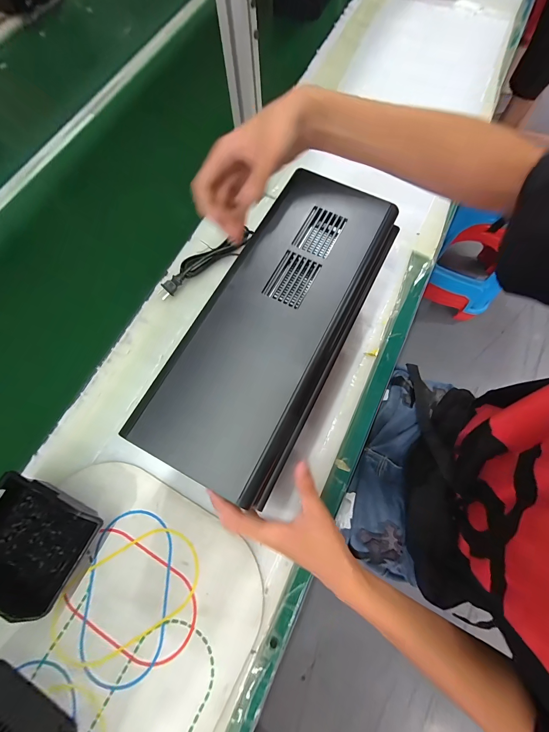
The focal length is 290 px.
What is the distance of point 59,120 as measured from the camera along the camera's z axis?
3.166ft

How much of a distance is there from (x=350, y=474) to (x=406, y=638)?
179 millimetres

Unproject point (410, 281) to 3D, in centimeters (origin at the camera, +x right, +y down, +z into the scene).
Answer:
(24.5, -15.3, 52.2)

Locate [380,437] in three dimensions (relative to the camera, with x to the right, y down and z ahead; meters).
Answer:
(0.199, 0.134, 0.542)

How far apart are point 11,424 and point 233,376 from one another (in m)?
0.406

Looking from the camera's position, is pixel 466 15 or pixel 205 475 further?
pixel 466 15

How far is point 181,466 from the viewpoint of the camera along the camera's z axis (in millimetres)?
238

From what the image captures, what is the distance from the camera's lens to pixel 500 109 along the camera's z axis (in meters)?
1.520

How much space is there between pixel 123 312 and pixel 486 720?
2.366ft

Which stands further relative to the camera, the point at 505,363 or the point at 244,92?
the point at 505,363

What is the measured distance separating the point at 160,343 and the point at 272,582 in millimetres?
384

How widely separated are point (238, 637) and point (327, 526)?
20.3 centimetres

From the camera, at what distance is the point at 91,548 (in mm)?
387

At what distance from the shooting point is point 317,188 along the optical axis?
33.8 cm

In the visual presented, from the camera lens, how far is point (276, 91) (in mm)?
1020

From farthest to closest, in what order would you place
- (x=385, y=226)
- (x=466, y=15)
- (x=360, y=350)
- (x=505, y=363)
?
(x=505, y=363) → (x=466, y=15) → (x=360, y=350) → (x=385, y=226)

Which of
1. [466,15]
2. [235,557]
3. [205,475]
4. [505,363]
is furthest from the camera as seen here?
[505,363]

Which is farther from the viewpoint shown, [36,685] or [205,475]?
[36,685]

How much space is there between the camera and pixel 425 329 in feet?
4.287

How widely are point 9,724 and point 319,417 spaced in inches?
18.43

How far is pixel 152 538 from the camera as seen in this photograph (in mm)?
391

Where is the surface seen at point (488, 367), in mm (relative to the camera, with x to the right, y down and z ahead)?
(924, 5, 1250)

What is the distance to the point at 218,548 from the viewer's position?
392 millimetres
